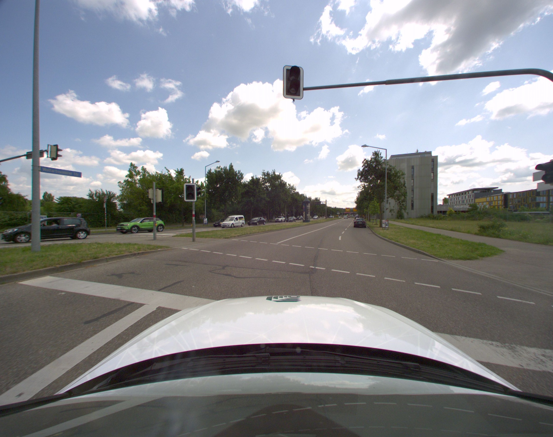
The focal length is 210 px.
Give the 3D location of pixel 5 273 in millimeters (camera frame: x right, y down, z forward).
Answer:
(-6045, 1225, 4545)

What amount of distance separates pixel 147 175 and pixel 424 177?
8735 centimetres

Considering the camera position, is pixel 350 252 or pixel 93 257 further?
pixel 350 252

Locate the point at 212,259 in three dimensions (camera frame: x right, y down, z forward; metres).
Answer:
(-2.32, 1.41, 7.06)

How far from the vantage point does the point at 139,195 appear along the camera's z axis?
31391 mm

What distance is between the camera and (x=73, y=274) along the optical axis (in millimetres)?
5078

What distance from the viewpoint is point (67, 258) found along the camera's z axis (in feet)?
19.0

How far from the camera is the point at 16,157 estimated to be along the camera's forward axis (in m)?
13.6

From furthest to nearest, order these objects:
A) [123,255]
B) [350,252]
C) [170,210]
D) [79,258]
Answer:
[170,210]
[350,252]
[123,255]
[79,258]

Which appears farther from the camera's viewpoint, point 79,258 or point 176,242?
point 176,242

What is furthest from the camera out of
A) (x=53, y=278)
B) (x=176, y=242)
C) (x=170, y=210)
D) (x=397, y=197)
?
(x=170, y=210)

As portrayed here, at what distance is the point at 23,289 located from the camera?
159 inches

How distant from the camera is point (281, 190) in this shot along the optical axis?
56.4m

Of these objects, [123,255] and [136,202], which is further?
[136,202]

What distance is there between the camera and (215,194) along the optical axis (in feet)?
121

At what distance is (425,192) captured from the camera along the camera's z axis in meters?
76.9

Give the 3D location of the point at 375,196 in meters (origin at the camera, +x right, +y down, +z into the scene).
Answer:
(13.53, -2.85, 29.35)

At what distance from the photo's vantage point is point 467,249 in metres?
9.43

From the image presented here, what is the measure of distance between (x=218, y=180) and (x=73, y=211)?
65.4ft

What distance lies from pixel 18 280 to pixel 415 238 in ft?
60.5

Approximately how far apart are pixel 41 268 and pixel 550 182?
12.8m

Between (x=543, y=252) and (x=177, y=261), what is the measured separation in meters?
14.6

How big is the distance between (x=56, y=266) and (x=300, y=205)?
73.1m
